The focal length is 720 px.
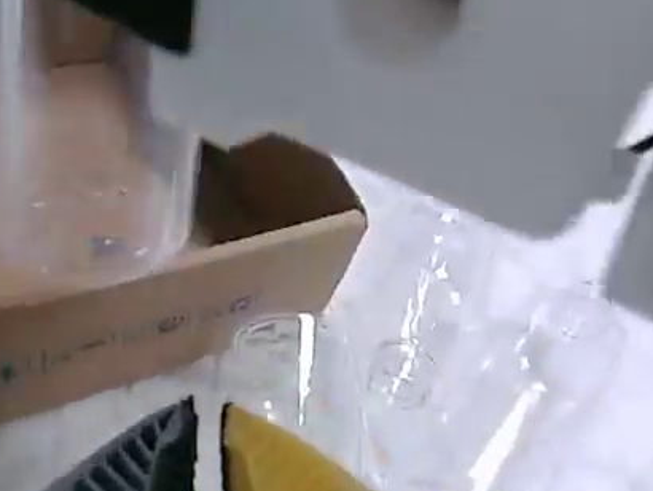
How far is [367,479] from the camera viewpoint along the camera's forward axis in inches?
8.69

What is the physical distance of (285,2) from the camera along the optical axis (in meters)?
0.06

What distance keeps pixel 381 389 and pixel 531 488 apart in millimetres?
56

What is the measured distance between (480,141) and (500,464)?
0.648 ft

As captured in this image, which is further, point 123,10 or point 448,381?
point 448,381

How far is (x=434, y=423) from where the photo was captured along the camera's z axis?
0.24 meters

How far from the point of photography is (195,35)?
70mm

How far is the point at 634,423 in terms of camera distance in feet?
0.87

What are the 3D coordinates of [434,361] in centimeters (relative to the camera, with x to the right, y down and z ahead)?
(3.8, 4.1, 25.9)

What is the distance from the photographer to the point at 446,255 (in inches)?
11.70

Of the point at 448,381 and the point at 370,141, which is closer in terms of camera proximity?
the point at 370,141

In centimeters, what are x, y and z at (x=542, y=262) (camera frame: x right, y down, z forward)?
(8.9, 0.7, 30.9)

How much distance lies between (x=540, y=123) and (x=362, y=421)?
18.6 centimetres

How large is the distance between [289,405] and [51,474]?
0.08m

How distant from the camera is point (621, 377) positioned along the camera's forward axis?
0.28 metres

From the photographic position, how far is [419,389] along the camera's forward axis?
249 mm

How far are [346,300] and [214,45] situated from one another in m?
0.20

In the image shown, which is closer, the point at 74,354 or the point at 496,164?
the point at 496,164

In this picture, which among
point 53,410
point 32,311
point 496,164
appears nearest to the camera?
point 496,164

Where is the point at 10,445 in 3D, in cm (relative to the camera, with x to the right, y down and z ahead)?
(-8.9, 5.7, 19.5)

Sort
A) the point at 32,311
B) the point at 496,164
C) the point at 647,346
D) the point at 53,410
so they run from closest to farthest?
the point at 496,164, the point at 32,311, the point at 53,410, the point at 647,346

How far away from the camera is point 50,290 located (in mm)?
165

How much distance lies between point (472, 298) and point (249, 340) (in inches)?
3.69
